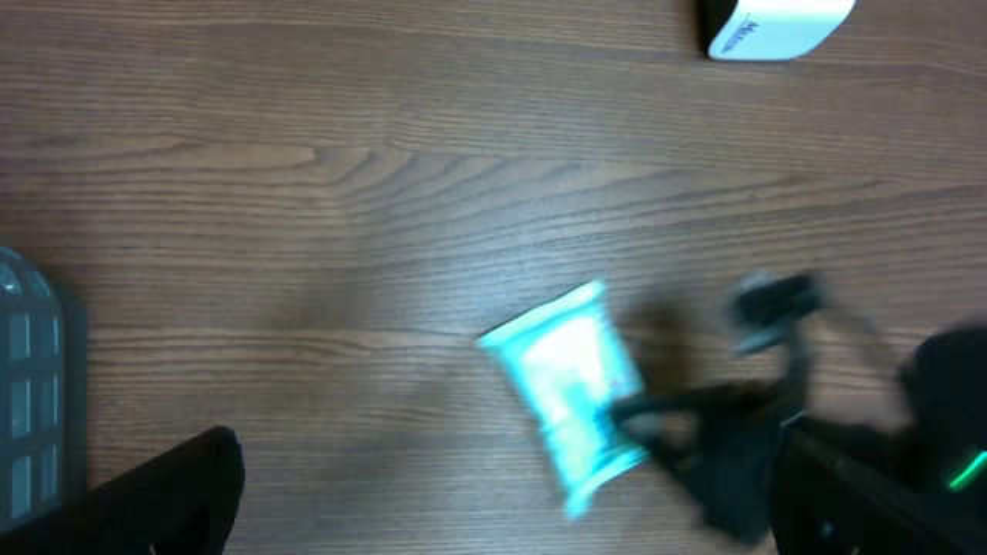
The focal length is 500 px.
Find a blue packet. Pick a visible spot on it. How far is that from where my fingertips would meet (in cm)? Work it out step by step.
Where the fingertips would meet: pixel (492, 456), depth ≈ 9.5 cm
Blue packet: pixel (557, 346), depth ≈ 34.6 cm
Ahead = object depth − fingertip depth = 34.6 − 9.5 = 25.1 cm
Right of the fingertips ≈ 4.3 cm
Down from the fingertips ≈ 1.2 cm
Distance = √(ahead² + right² + down²) = √(25.1² + 4.3² + 1.2²) = 25.5 cm
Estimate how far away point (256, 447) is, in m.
0.315
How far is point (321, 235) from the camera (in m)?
0.332
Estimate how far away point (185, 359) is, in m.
0.313
